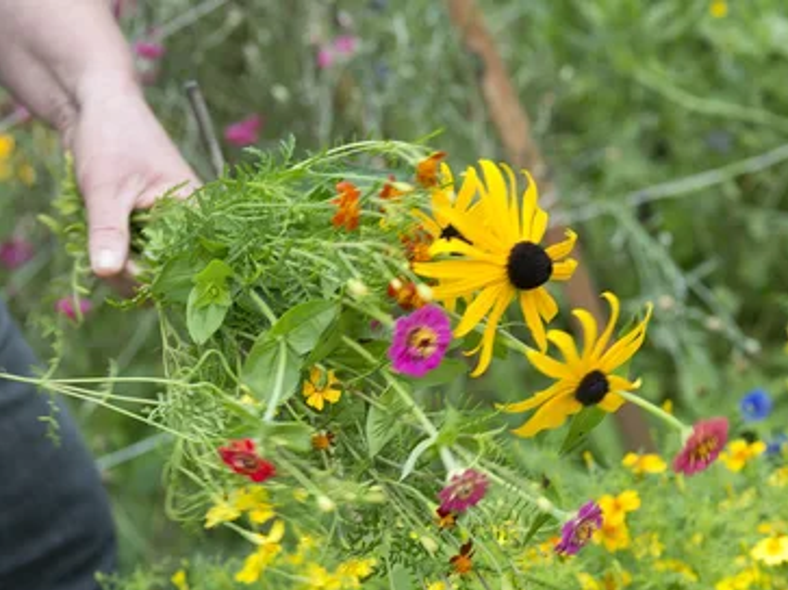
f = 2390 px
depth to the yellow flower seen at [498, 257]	1.5m.
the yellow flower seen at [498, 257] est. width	0.1m.
